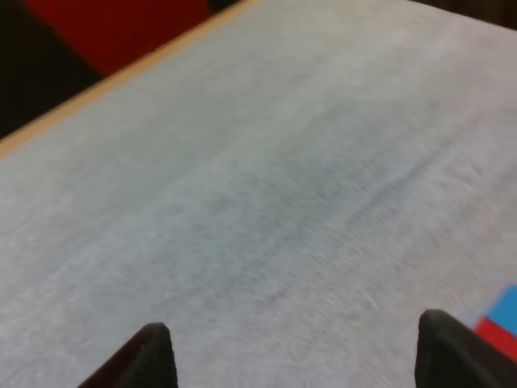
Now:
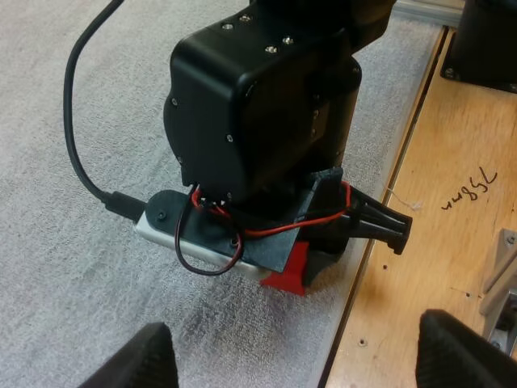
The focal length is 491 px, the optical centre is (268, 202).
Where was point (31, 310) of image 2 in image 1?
[218, 319]
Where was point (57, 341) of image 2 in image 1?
[233, 356]
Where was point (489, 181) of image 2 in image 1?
out of view
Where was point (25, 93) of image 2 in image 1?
[255, 124]
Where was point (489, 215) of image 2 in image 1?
out of view
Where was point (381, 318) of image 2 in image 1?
out of view
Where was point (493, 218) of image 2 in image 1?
out of view
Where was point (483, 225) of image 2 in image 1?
out of view
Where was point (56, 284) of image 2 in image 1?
[243, 302]
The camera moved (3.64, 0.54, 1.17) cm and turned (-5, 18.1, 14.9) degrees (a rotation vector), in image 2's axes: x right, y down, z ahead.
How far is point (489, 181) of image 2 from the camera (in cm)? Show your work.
Same point in image 1: out of view, so can't triangulate
Depth ≈ 44.3 cm
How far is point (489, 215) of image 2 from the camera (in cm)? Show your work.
Same point in image 1: out of view, so can't triangulate
Depth ≈ 42.3 cm
